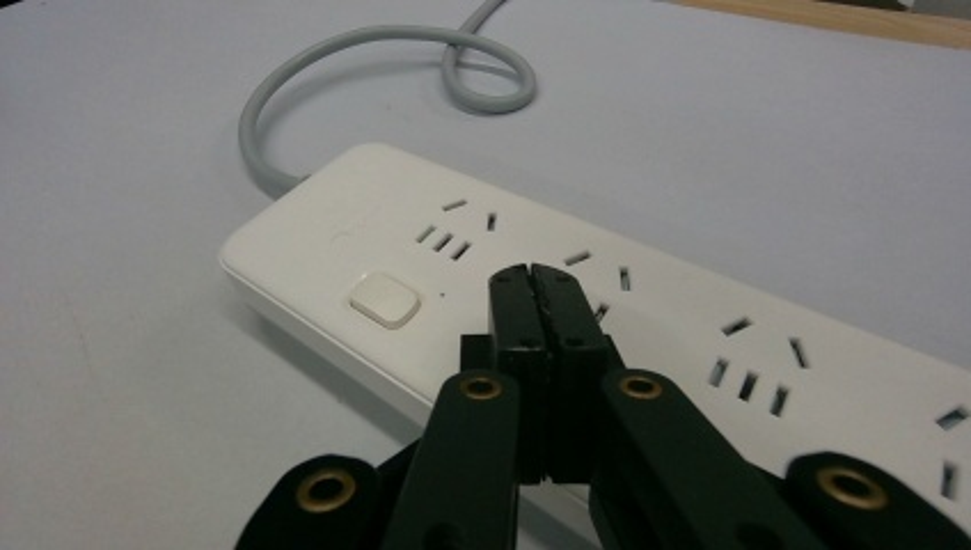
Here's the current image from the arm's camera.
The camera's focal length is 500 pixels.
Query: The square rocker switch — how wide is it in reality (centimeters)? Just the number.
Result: 1.2
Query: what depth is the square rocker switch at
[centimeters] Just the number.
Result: 12.6
